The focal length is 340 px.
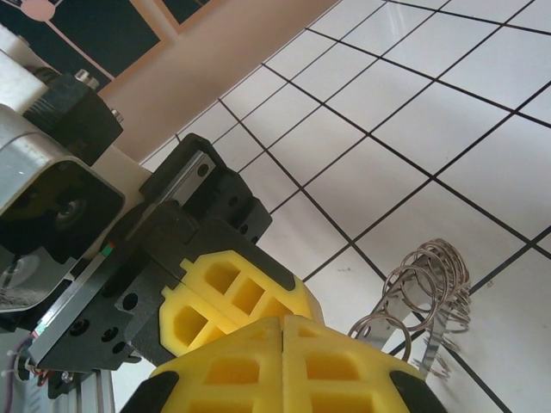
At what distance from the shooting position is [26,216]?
8.6 centimetres

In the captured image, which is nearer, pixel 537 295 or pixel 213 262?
pixel 213 262

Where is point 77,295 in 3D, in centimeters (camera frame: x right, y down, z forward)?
(-7.2, 3.1, 12.3)

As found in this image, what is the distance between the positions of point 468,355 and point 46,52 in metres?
0.68

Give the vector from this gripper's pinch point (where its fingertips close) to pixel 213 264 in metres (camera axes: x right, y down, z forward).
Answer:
(-0.024, -0.015, 0.026)

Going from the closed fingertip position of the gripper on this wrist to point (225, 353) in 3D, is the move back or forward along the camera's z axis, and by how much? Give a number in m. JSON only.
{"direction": "back", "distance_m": 0.022}

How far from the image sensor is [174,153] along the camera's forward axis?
146 mm

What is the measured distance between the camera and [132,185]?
0.14m

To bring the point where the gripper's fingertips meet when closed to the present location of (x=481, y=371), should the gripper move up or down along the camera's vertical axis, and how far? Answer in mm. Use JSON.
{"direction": "down", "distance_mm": 75}

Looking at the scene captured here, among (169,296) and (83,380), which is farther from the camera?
(83,380)

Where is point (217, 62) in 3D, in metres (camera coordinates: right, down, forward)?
(-0.110, -0.282, 0.646)

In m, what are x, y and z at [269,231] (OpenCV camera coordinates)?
(-0.007, 0.025, 0.386)

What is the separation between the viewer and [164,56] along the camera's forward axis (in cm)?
60.9

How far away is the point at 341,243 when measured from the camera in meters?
0.33

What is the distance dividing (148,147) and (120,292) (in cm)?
56.9

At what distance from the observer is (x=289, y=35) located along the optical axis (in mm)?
618

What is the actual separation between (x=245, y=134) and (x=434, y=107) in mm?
259

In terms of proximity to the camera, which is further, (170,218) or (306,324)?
(170,218)

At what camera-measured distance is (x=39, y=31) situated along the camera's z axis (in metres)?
0.52

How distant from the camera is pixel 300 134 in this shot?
45.1 centimetres

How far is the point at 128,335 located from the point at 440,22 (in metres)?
0.51

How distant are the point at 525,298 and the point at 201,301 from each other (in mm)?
241

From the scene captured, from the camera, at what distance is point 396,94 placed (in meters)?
0.41

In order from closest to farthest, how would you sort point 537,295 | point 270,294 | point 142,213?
point 270,294, point 142,213, point 537,295

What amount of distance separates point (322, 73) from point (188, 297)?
1.520 ft

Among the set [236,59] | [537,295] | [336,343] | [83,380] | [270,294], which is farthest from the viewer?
[236,59]

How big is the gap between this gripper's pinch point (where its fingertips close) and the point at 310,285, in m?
0.24
